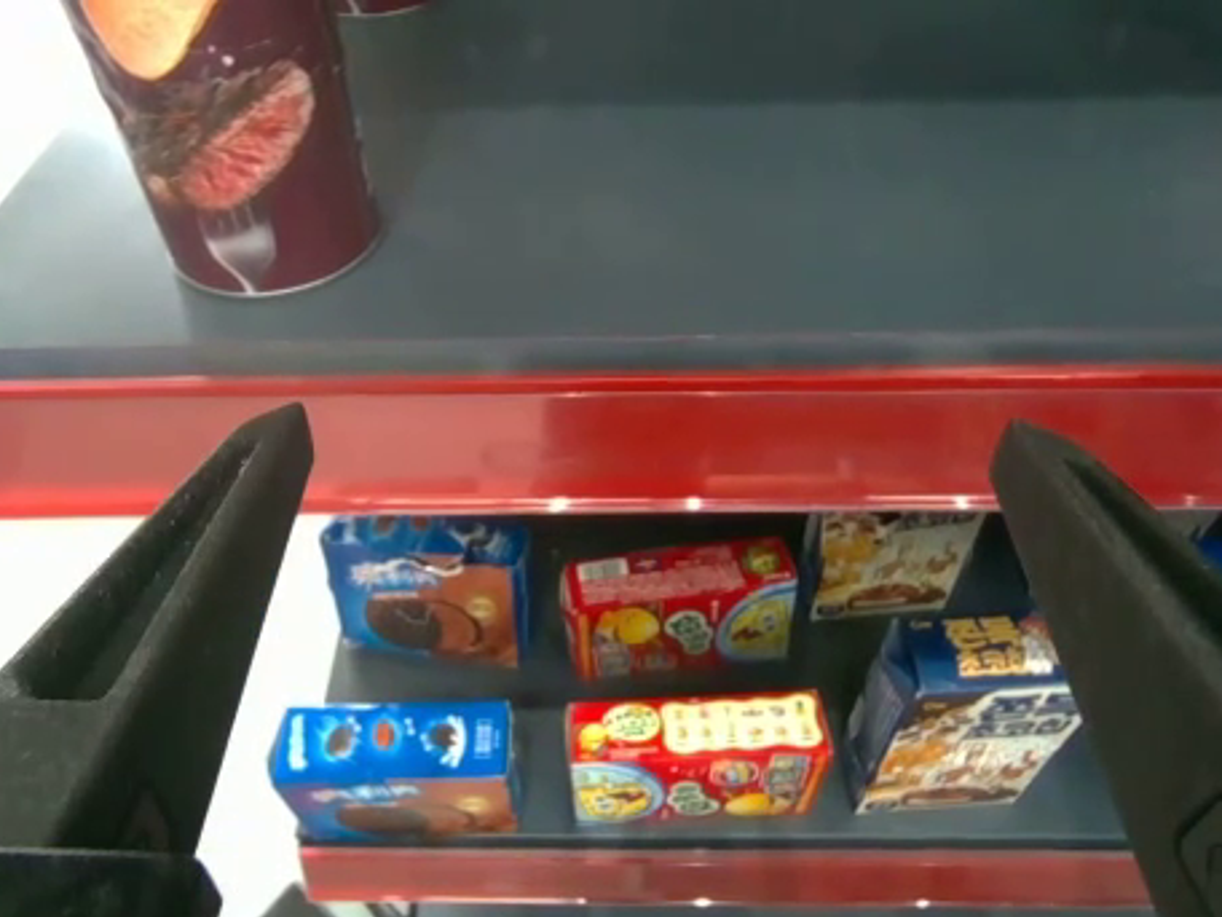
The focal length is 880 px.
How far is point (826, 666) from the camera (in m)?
0.57
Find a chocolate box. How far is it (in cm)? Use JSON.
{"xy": [679, 754], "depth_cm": 46.9}
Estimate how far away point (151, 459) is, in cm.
24.0
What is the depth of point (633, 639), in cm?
54.7
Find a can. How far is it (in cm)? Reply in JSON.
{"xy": [215, 68], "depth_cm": 20.6}
